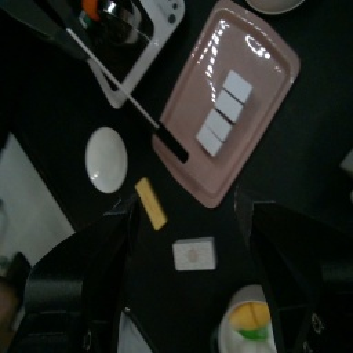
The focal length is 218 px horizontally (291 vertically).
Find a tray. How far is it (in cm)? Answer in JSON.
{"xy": [228, 105], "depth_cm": 36.2}
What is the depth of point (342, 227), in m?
0.339
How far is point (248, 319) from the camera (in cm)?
40.6
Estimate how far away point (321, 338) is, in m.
0.073
